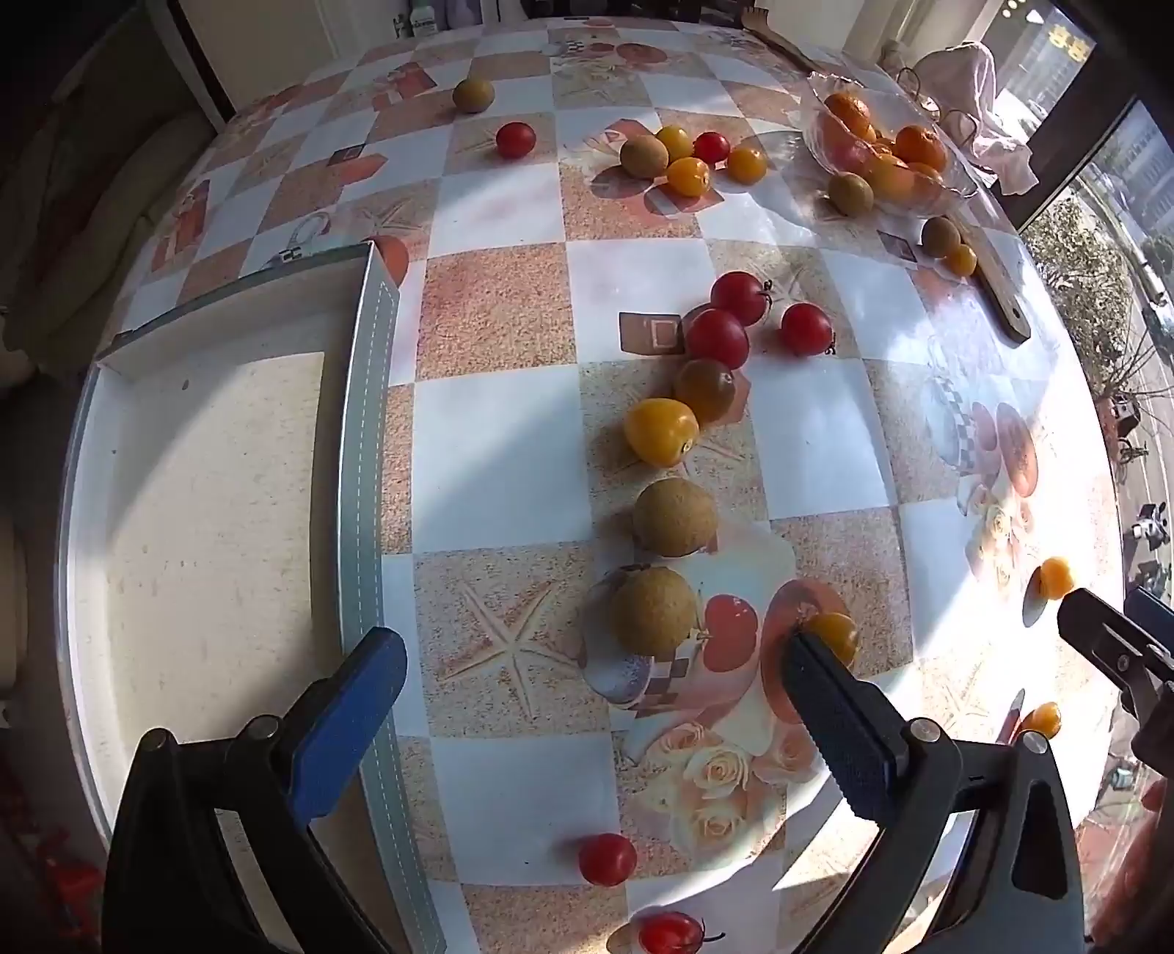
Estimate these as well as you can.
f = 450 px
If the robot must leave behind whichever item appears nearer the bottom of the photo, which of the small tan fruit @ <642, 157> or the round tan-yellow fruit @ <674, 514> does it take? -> the small tan fruit
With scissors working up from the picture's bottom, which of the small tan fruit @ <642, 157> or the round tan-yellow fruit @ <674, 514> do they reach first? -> the round tan-yellow fruit
